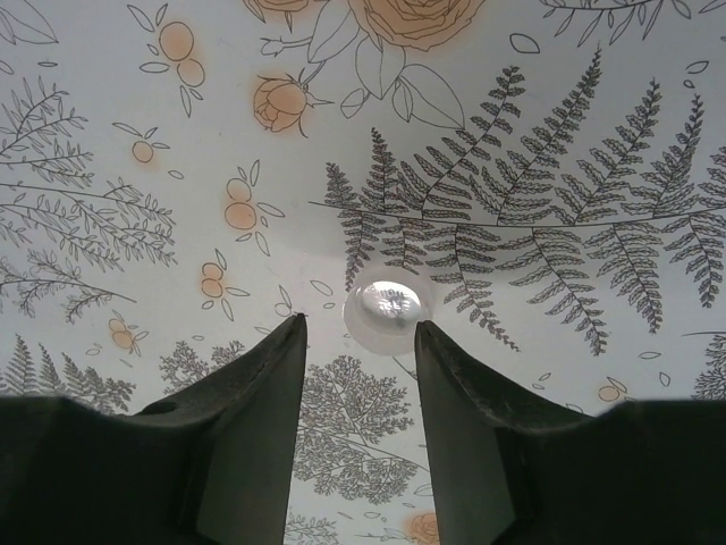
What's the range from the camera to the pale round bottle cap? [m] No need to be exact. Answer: about 0.18 meters
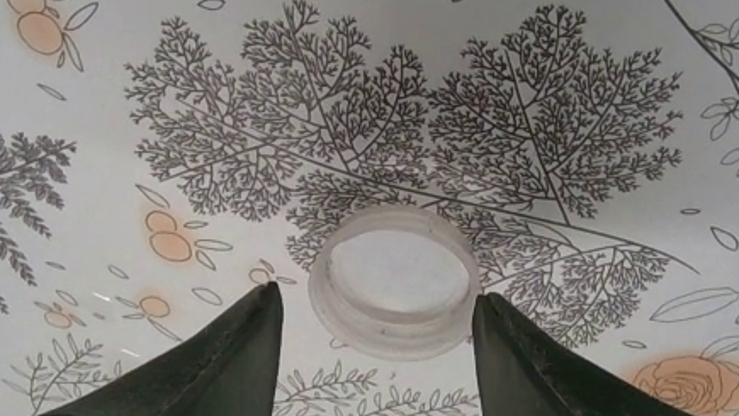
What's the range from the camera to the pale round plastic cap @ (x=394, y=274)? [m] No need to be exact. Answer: about 0.17 meters
